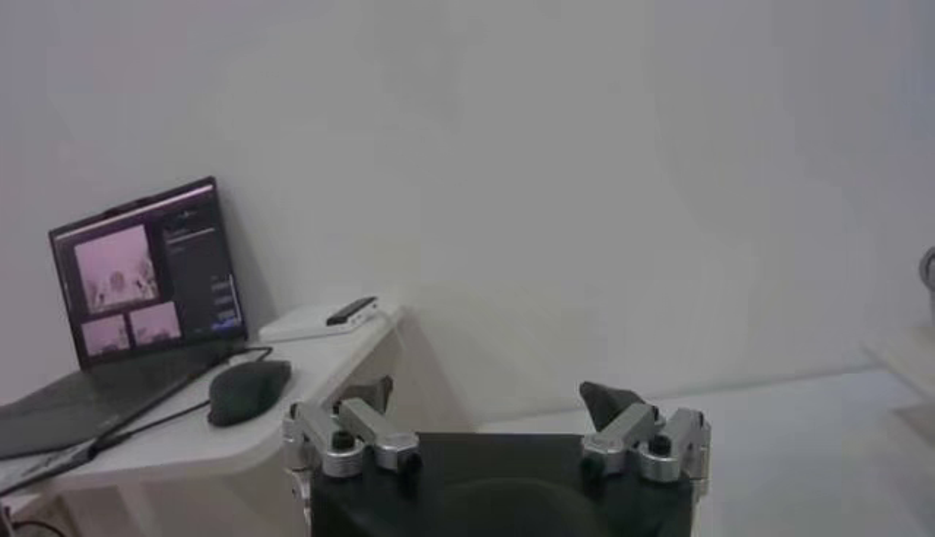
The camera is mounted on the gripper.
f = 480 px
Let's figure out how wide the mouse at (247, 391) is.
The mouse at (247, 391) has a width of 8.1 centimetres.
Find the real distance, not the image one, between the side table at (176, 437) and the laptop at (140, 276).
The 3D distance between the side table at (176, 437) and the laptop at (140, 276) comes to 42.5 centimetres.
I'd like to know which is nearer the camera: the laptop at (140, 276) or the mouse at (247, 391).
Of the laptop at (140, 276) and the mouse at (247, 391), the one in front from the camera's view is the mouse.
Find the distance between the side table at (176, 437) and the camera.
The range from the camera to the side table at (176, 437) is 44.3 centimetres.
